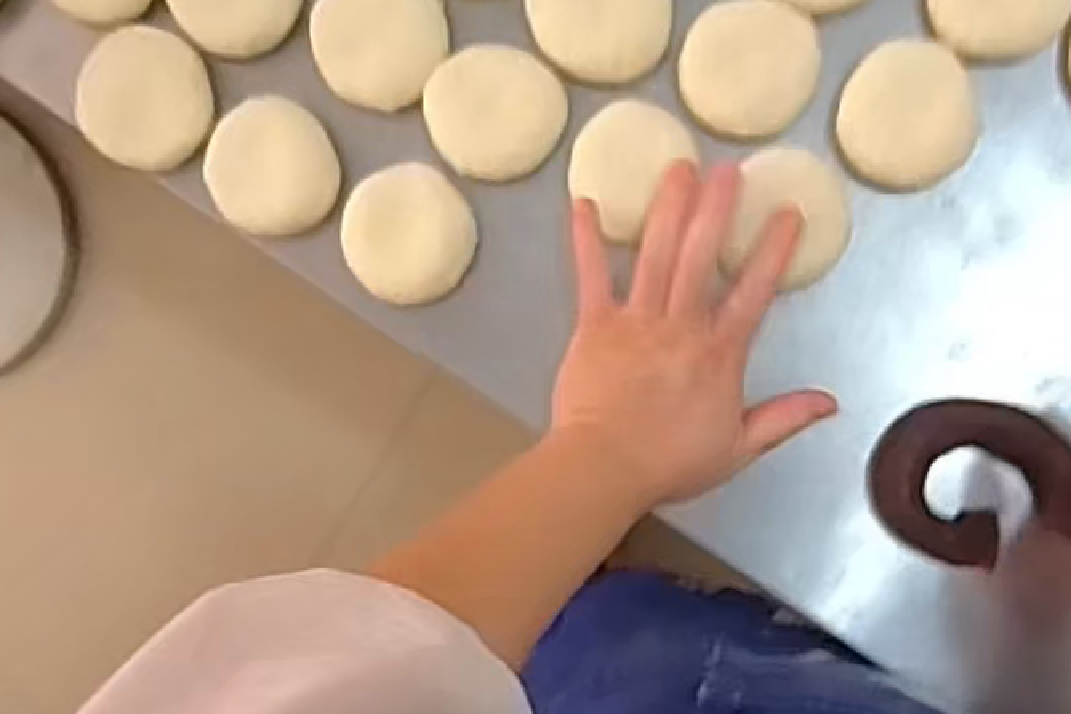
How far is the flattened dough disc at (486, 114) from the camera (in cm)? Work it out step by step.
Edge pixels: (422, 114), (568, 114)
Real size ≈ 7.4 cm
Apparent size = 568 - 422 = 146 px
Focal length ≈ 1130 px
Distance = focal length · real size / apparent size = 1130 · 7.4 / 146 = 57.3 cm
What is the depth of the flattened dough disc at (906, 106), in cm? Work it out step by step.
Edge pixels: (906, 38), (906, 193)
Real size ≈ 7.7 cm
Apparent size = 193 - 38 = 155 px
Distance = focal length · real size / apparent size = 1130 · 7.7 / 155 = 56.1 cm
